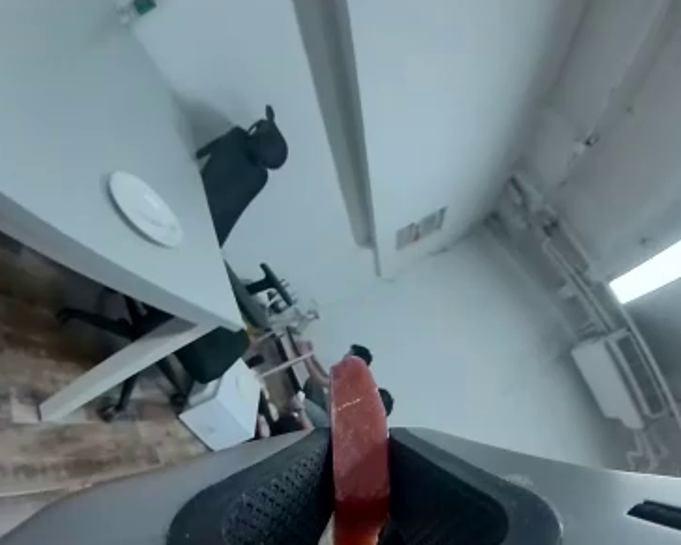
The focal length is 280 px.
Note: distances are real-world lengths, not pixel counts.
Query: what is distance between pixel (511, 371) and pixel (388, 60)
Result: 9.6 feet
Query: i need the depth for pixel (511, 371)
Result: 8.4 feet
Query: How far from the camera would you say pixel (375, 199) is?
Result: 6.2 feet
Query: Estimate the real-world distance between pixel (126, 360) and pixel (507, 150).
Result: 8.8 feet
